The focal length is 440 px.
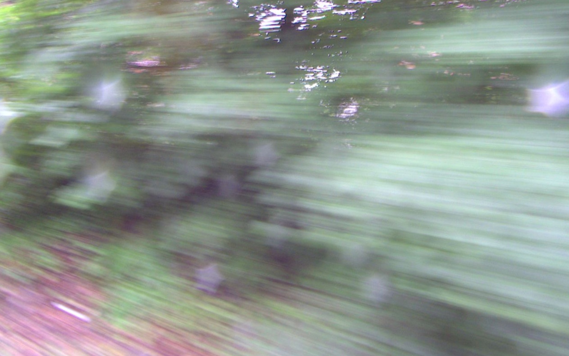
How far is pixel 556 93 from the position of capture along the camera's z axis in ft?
7.44

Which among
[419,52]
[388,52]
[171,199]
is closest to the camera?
[419,52]

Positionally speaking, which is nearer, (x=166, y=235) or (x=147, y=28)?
(x=147, y=28)

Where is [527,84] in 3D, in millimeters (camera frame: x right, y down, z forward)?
(1457, -538, 2643)

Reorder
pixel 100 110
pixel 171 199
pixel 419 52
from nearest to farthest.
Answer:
pixel 419 52 < pixel 100 110 < pixel 171 199

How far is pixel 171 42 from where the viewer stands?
11.7 ft

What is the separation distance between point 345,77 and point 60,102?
9.61 ft

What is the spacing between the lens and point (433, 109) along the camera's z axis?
2661mm

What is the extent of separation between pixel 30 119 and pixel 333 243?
4.08 metres

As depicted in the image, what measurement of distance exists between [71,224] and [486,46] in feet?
15.6

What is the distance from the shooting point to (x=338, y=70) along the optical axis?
3.60 metres

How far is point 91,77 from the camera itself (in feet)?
13.7

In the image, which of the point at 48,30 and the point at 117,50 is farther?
the point at 48,30

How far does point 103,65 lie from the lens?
450 cm

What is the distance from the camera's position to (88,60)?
3.98 m

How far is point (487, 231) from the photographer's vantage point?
1641 mm

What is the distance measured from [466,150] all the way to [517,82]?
98 centimetres

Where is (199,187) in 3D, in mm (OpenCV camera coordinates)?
(-1038, 108, 5460)

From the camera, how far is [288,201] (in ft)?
13.1

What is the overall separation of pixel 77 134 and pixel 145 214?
1.40 m

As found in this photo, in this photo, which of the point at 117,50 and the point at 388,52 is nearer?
the point at 388,52

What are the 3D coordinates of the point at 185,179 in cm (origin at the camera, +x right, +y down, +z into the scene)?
(-101, 1, 453)

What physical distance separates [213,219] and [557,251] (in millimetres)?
2569
